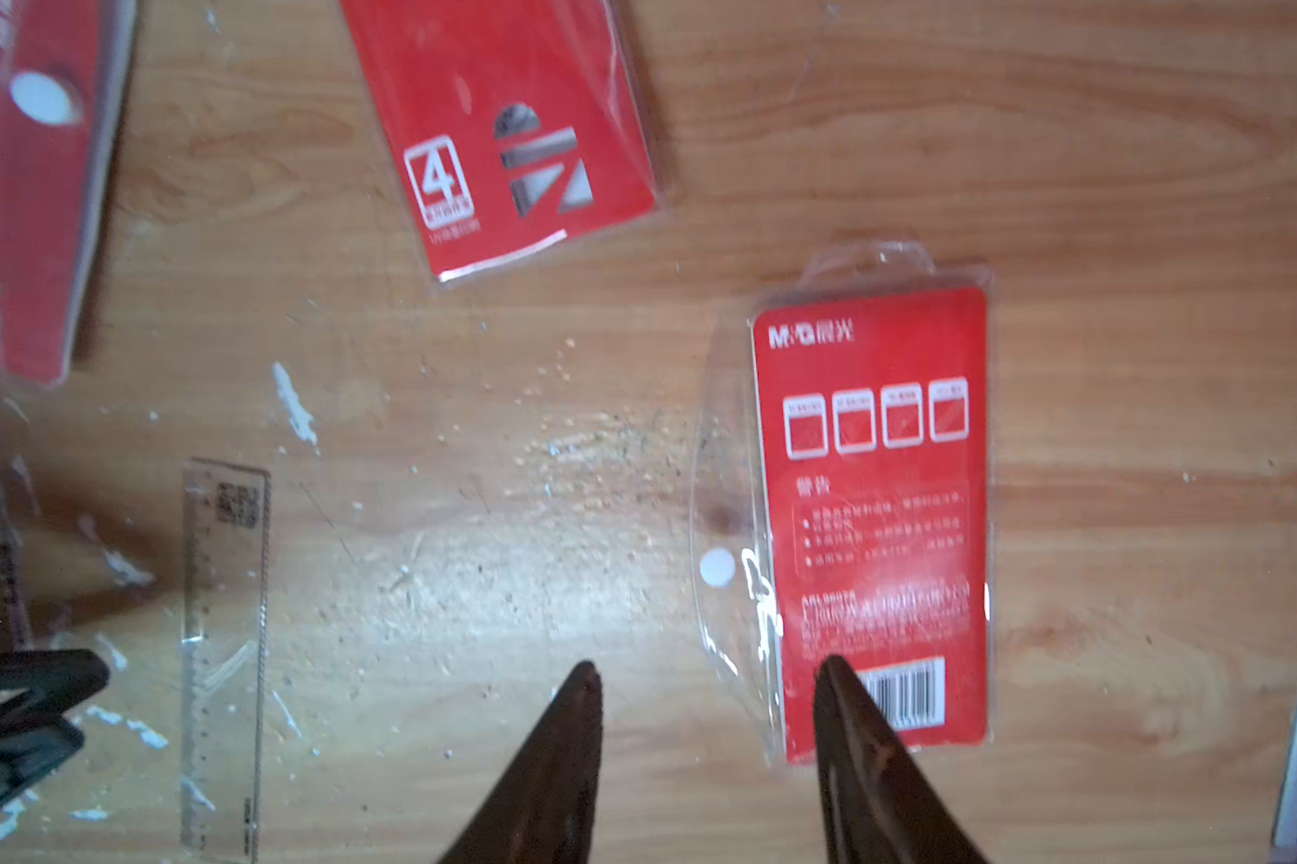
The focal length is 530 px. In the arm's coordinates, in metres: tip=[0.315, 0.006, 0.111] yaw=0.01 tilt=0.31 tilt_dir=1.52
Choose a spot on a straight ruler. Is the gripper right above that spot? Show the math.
Straight ruler: pixel (227, 494)
Going straight down, the gripper lands at: (710, 492)
Offset right in the picture ≈ -0.173 m
Offset up in the picture ≈ -0.001 m
Picture right, in the arm's axes = (cos(yaw), sin(yaw)) = (cos(0.01), sin(0.01)) = (1.000, 0.010)
Picture up, in the arm's axes = (-sin(yaw), cos(yaw)) = (-0.010, 1.000)
Move = offset right * picture right + offset up * picture up = -0.173 * (1.000, 0.010) + (-0.001) * (-0.010, 1.000) = (-0.173, -0.003) m
New position = tip + move = (0.315, 0.006) + (-0.173, -0.003) = (0.142, 0.003) m
Distance to move = sqrt((-0.173)^2 + (-0.003)^2) = 0.173 m
Lined up (within 0.02 m)? 0.173 >= 0.02, so no
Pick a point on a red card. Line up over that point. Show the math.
Red card: pixel (873, 367)
Going straight down, the gripper lands at: (710, 492)
Offset right in the picture ≈ 0.053 m
Offset up in the picture ≈ 0.043 m
Picture right, in the arm's axes = (cos(yaw), sin(yaw)) = (cos(0.01), sin(0.01)) = (1.000, 0.010)
Picture up, in the arm's axes = (-sin(yaw), cos(yaw)) = (-0.010, 1.000)
Move = offset right * picture right + offset up * picture up = 0.053 * (1.000, 0.010) + 0.043 * (-0.010, 1.000) = (0.053, 0.044) m
New position = tip + move = (0.315, 0.006) + (0.053, 0.044) = (0.368, 0.050) m
Distance to move = sqrt(0.053^2 + 0.044^2) = 0.069 m
Lined up to begin with (within 0.02 m)? 0.069 >= 0.02, so no
